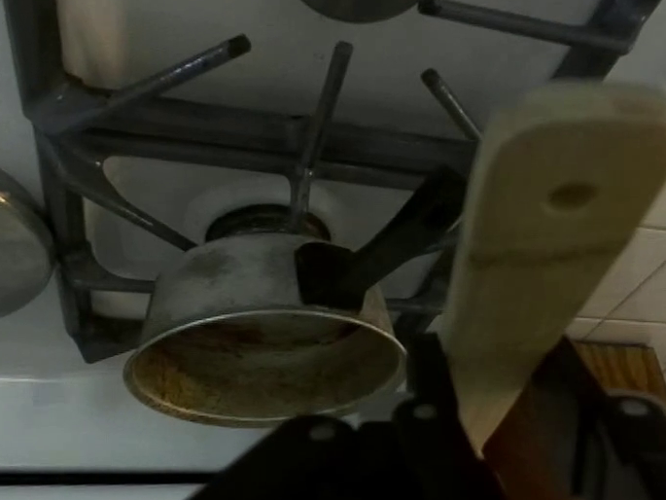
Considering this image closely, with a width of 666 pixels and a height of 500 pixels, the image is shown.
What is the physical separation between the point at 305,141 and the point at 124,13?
10.0 centimetres

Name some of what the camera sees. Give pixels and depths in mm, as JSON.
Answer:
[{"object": "brass pot", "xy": [233, 281], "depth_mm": 368}, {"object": "spoon", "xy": [555, 200], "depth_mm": 106}]

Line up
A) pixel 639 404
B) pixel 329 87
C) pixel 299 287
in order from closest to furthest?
pixel 639 404, pixel 329 87, pixel 299 287

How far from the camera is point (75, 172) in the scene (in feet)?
1.179

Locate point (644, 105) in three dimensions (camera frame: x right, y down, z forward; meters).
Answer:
(0.041, -0.019, 0.093)

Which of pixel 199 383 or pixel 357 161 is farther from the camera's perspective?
pixel 199 383

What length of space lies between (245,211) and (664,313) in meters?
0.327

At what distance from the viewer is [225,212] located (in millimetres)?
422

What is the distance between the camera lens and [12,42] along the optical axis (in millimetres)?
316

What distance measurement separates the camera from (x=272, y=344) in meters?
0.486

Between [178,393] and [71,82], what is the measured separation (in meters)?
0.207

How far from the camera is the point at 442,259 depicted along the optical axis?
1.457 feet

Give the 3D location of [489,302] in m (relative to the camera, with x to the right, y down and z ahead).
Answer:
(0.029, 0.009, 0.128)

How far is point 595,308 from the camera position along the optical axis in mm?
516

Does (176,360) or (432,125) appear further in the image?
(176,360)

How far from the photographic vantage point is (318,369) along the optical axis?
1.571 feet

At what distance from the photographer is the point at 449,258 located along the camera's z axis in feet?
1.453

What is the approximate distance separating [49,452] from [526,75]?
420mm
